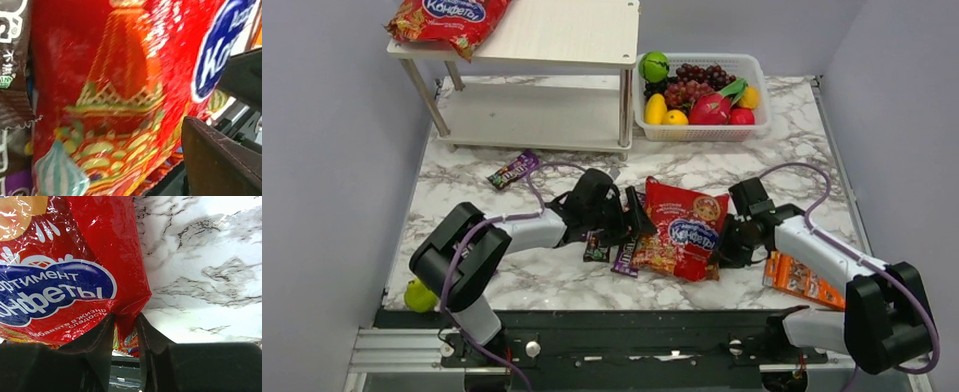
Which one is farther, camera-wise: pixel (243,161) or the bag at (134,36)? Tell me briefly.
Answer: The bag at (134,36) sits farther back.
Checking: how far is pixel (232,103) from the bag at (134,36)? Tell me briefly.
Answer: 336 millimeters or so.
depth check: pixel (64,145) beyond pixel (232,103)?
Answer: no
What depth would a depth sensor at the camera report for pixel (198,126)? Tell me briefly.
Answer: Pixel (198,126) sits about 135 millimeters away.
Camera distance of pixel (224,121)? Tell me briefly.
Answer: That's 446 millimeters.
Give the depth of pixel (183,11) relative to the camera. Tell me briefly.
Answer: Pixel (183,11) sits about 148 millimeters away.
